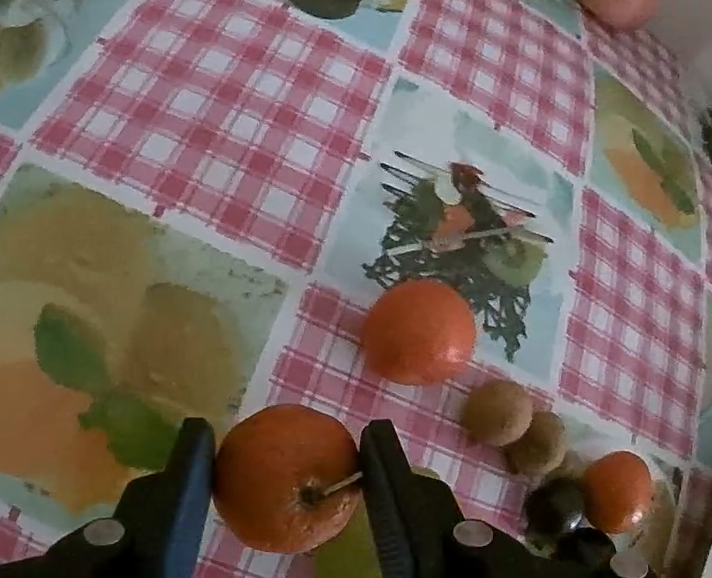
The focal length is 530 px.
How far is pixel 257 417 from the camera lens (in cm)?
10.9

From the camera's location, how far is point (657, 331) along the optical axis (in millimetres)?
266

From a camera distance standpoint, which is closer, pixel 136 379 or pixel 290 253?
pixel 136 379

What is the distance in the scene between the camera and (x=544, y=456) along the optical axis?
193mm

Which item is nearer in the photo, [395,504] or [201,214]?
[395,504]

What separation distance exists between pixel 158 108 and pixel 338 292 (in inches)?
4.08

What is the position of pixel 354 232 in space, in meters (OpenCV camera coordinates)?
(-0.001, -0.022, 0.210)

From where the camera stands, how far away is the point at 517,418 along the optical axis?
188 millimetres

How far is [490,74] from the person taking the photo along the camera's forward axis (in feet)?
0.886

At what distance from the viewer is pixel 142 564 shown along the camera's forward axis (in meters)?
0.064

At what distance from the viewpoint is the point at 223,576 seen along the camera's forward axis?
153mm

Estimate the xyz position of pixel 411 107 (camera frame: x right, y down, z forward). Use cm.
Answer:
(2.8, -8.6, 24.2)

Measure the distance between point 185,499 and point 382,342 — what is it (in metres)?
0.102

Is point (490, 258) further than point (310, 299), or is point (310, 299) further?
point (490, 258)

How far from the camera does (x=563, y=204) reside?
0.263 m

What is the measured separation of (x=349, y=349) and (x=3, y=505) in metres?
0.134

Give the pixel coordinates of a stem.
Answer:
[312, 496]

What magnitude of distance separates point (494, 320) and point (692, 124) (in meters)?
0.308
